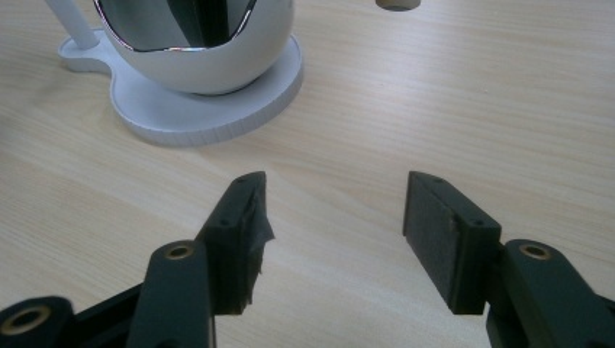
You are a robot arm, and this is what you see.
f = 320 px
- Pixel (125, 65) is how far from the camera?
- 0.281 meters
- How far are pixel (256, 210) and the bowl seen at (199, 50) from each other?
- 0.140 meters
- Figure out the depth difference between pixel (348, 131) and the closer bowl seen at (199, 50)
- 0.039 meters
- How far away from the viewer does pixel (79, 297) sit?
- 0.172 meters
